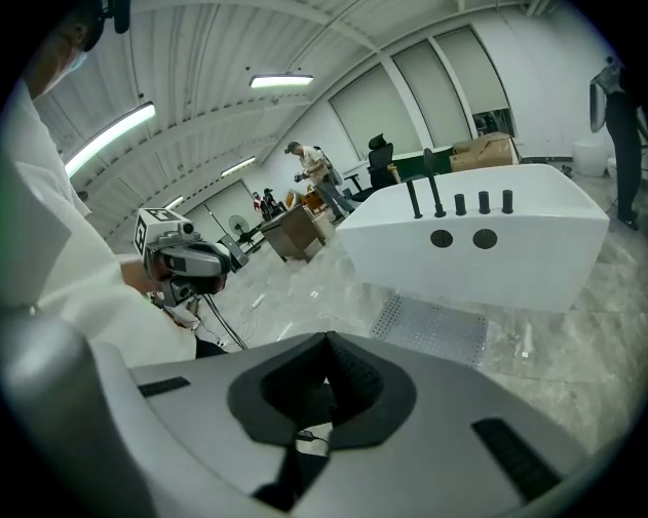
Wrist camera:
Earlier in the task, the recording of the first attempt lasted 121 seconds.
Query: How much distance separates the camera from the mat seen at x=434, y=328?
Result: 2.4ft
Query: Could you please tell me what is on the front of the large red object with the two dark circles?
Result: It's white, not red.
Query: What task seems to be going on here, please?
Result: People seem to be using hand-held gripper devices in a large room, perhaps to record demonstrations.
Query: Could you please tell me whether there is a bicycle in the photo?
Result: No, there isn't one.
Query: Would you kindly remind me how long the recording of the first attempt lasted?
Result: The recording of the first attempt lasted 121 seconds.
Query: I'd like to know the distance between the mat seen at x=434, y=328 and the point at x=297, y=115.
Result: 16.3ft
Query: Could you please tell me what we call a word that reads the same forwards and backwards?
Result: A word that reads the same forwards and backwards is called a palindrome.
